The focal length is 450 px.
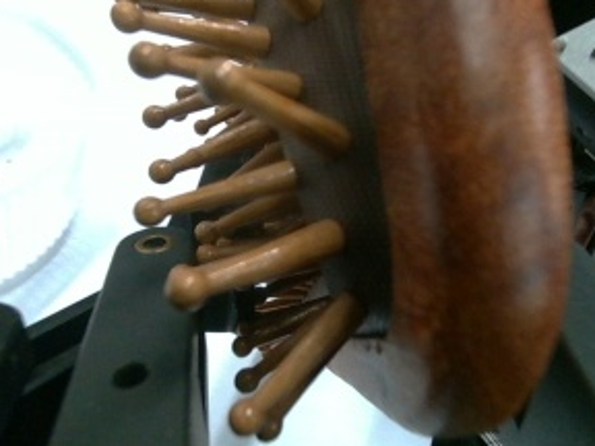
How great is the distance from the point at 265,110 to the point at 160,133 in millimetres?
303

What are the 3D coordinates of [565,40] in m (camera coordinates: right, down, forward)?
(0.125, -0.085, 0.207)

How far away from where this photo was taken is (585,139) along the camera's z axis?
0.758 feet

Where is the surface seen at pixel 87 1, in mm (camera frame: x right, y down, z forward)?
(-183, -194, 386)

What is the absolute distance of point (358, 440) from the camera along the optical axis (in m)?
0.29

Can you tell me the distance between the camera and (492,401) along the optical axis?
55 millimetres

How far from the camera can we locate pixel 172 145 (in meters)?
0.34

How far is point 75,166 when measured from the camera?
0.23m

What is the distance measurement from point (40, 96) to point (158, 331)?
9.44 inches

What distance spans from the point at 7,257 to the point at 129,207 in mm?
89

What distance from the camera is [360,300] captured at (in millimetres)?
71

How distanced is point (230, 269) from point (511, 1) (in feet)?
0.15

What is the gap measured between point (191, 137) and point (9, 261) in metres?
0.17

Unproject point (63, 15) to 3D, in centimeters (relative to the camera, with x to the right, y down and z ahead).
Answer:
(-19.3, -17.1, 36.4)

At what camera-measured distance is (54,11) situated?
362mm

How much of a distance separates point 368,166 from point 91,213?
263 mm

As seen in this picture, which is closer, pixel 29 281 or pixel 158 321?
pixel 158 321

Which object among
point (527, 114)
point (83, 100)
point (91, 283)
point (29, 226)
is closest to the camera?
point (527, 114)

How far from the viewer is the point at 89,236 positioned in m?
0.28

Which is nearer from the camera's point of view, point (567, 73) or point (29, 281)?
point (567, 73)

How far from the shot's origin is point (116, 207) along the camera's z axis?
29.5 centimetres

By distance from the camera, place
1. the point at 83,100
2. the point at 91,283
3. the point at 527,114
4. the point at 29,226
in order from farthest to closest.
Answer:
the point at 91,283, the point at 83,100, the point at 29,226, the point at 527,114

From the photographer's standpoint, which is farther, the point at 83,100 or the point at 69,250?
the point at 69,250
